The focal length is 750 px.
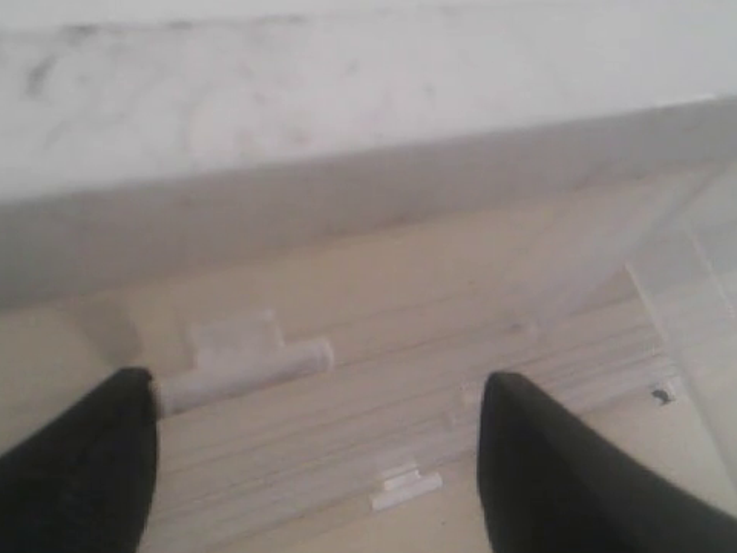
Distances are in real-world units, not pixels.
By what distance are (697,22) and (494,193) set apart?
0.038m

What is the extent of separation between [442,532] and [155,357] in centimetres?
23.2

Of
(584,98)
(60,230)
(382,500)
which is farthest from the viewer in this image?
(382,500)

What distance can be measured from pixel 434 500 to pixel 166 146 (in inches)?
11.32

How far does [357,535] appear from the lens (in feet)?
1.010

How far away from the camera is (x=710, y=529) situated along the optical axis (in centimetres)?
7.7

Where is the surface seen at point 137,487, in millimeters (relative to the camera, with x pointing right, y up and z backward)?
(-33, -30, -108)

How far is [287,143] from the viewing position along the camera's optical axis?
0.217 feet

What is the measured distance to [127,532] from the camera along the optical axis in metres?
0.106

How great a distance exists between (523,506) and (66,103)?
7.6cm

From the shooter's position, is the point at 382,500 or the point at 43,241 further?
the point at 382,500

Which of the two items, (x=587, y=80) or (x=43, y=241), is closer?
(x=43, y=241)

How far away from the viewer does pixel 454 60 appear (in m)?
0.079

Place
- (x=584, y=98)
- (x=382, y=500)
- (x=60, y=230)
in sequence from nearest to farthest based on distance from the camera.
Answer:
(x=60, y=230), (x=584, y=98), (x=382, y=500)

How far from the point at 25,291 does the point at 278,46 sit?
0.107 ft

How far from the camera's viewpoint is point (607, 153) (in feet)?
0.303

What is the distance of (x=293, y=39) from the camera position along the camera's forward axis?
0.239 feet

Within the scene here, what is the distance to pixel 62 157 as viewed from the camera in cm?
5.9

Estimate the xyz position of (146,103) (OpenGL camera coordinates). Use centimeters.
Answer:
(-1.9, 1.5, -6.4)

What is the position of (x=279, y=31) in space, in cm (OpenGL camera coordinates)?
(-0.9, 2.4, -7.3)

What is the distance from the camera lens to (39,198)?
57 mm
